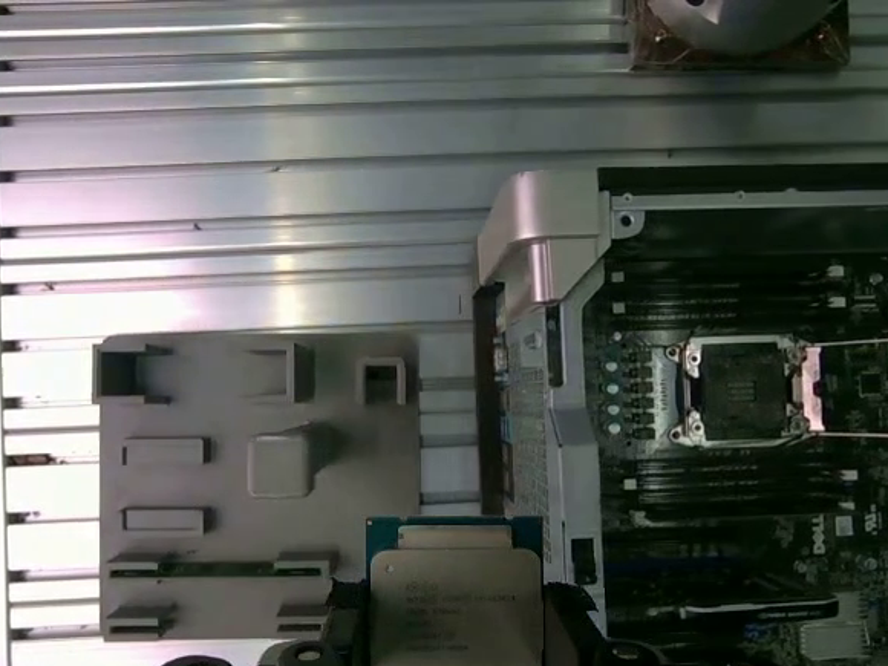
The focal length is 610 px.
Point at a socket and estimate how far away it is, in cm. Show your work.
Pixel: (734, 392)
Endpoints: (741, 343), (745, 438)
Size in pixels = √((745 − 741)² + (438 − 343)²) = 95 px
True size ≈ 6.4 cm
Depth = focal length × true size ÷ size in pixels = 610 × 6.4 ÷ 95 = 41.1 cm
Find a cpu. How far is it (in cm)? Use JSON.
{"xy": [453, 613], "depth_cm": 15.0}
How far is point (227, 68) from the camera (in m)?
0.429
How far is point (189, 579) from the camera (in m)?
0.412
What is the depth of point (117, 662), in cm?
41.6
